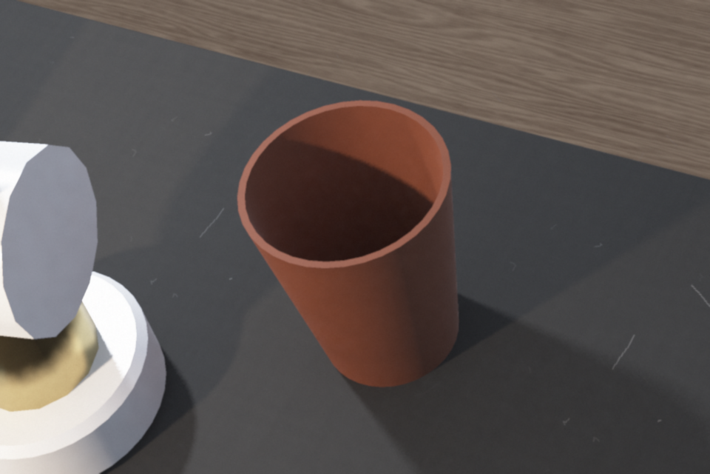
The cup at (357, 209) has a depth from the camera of 0.717 meters.
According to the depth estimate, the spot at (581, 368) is 0.697 meters from the camera.
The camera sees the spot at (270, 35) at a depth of 2.217 meters.
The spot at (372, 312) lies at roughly 0.658 meters from the camera.
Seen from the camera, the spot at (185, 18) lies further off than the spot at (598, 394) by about 1.586 meters.
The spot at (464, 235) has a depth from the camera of 0.755 meters.
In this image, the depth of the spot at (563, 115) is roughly 2.020 meters.
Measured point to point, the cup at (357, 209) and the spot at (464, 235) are 0.063 meters apart.
